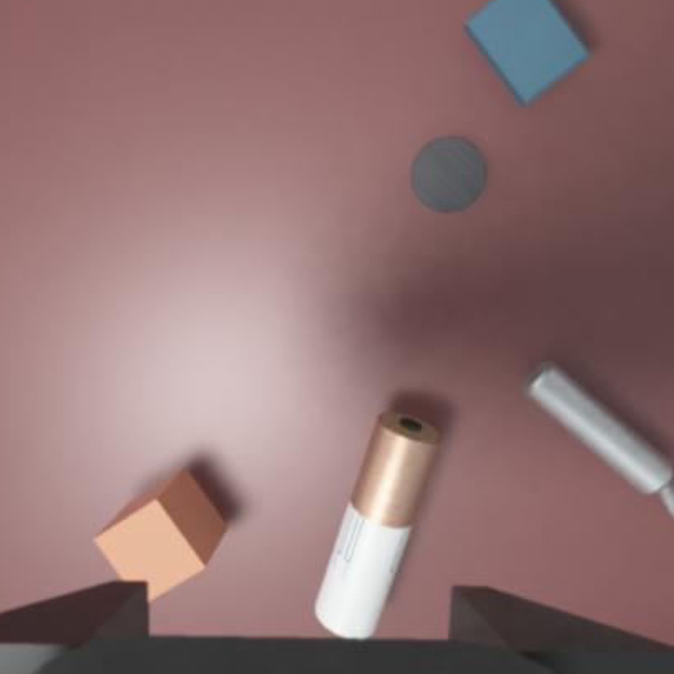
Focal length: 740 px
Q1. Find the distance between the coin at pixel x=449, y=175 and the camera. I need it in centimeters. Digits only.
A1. 22.1

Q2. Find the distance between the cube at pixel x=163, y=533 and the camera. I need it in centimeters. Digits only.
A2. 23.3

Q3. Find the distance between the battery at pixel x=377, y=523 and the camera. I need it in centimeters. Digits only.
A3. 22.8

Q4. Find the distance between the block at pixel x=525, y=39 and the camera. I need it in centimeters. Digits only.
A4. 19.8

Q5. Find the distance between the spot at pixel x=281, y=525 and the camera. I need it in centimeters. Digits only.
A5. 25.6

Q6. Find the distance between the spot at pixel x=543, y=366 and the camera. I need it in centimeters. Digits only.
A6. 22.5

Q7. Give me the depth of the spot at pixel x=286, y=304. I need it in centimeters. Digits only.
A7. 23.8

